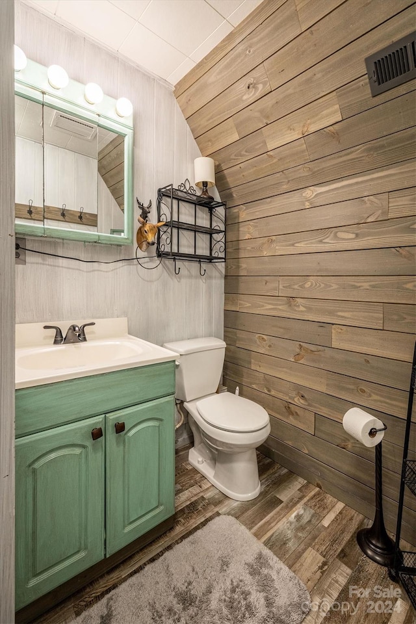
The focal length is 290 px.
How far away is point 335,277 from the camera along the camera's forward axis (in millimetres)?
1617

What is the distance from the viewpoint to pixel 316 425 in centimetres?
174

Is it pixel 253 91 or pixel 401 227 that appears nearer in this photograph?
pixel 401 227

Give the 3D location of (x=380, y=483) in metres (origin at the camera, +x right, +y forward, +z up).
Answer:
(0.78, 1.33, -0.78)

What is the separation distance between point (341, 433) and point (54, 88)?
2.30 meters

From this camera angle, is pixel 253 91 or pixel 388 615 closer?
pixel 388 615

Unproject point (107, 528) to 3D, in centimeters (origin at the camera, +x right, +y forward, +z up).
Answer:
(-40, 118, -87)

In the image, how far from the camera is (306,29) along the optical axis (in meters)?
1.32

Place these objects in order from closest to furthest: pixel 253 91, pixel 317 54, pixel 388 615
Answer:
pixel 388 615 < pixel 317 54 < pixel 253 91

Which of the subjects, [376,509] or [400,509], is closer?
[400,509]

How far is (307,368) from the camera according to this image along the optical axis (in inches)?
69.8

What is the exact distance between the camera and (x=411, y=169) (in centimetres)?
131

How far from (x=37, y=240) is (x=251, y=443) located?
1.50 meters

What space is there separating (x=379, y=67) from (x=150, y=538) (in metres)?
2.29

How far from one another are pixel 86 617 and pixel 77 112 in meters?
2.18

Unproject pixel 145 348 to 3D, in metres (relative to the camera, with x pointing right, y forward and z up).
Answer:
(-0.32, 1.48, -0.18)

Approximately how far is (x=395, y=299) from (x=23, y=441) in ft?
5.33

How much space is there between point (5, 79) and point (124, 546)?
5.23ft

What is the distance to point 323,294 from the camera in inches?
66.0

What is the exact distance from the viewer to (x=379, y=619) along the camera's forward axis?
1.07 metres

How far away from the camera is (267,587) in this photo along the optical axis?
3.81 feet

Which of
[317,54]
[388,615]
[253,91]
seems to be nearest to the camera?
[388,615]

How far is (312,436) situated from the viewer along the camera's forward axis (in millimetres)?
1761
